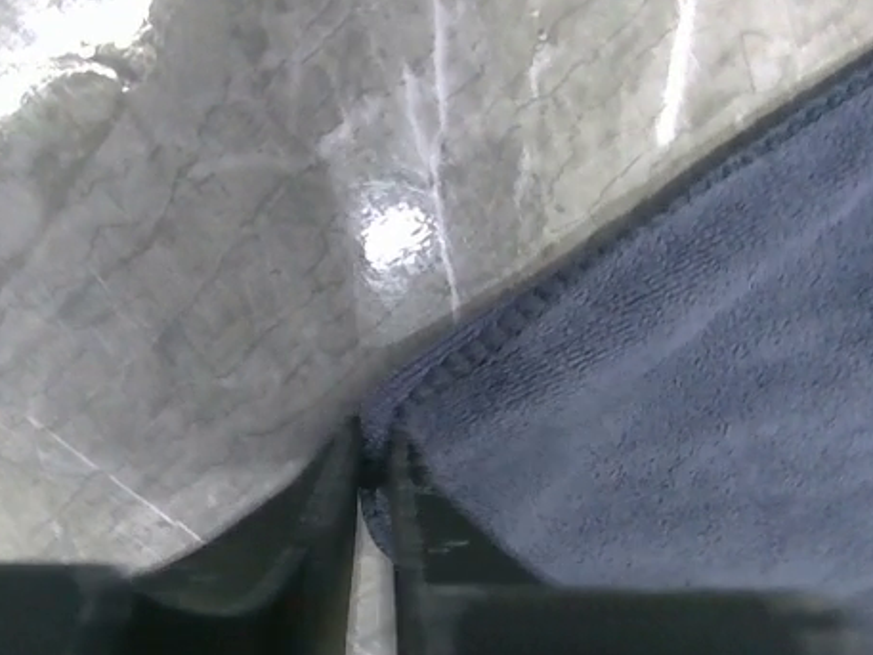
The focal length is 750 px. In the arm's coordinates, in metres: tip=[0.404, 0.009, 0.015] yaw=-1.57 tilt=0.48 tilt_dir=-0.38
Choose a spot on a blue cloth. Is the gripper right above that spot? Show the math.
Blue cloth: pixel (757, 392)
Where the gripper would land: (372, 434)
Offset right in the picture ≈ 0.087 m
Offset up in the picture ≈ 0.002 m
Picture right, in the arm's axes = (cos(yaw), sin(yaw)) = (cos(-1.57), sin(-1.57)) = (0.001, -1.000)
Picture up, in the arm's axes = (-sin(yaw), cos(yaw)) = (1.000, 0.001)
Move = offset right · picture right + offset up · picture up = 0.087 · (0.001, -1.000) + 0.002 · (1.000, 0.001) = (0.002, -0.087) m
New position = tip + move = (0.404, 0.009) + (0.002, -0.087) = (0.406, -0.078) m
Distance to move = √(0.002² + (-0.087)²) = 0.087 m
Lined up (within 0.02 m)? 0.087 ≥ 0.02, so no
